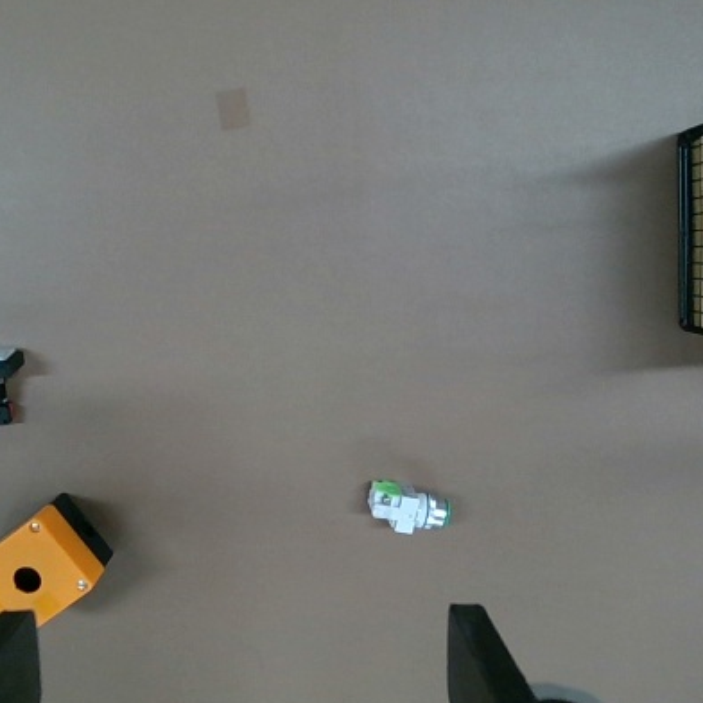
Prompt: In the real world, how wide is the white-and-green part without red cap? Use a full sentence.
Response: Width-wise, the white-and-green part without red cap comes in at 1.4 inches.

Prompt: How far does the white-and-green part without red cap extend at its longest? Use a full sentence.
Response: In the real world, the longest dimension of the white-and-green part without red cap is about 2.7 inches.

